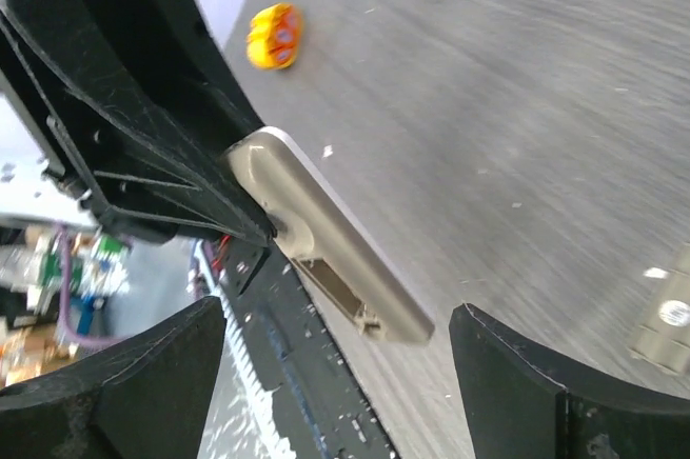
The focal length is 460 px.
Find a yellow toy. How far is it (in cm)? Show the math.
Position in the image: (276, 25)
Opposite edges: (249, 33), (299, 38)
Size in the image = √((299 - 249)² + (38 - 33)²) = 50 px
Actual size ≈ 5.2 cm
Depth = focal length · actual size / size in the image = 460 · 5.2 / 50 = 47.8 cm
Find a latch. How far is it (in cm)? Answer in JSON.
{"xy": [322, 241], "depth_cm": 19.5}
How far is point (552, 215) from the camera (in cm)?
25.2
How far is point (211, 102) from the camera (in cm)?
18.8
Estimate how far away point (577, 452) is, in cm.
6.8
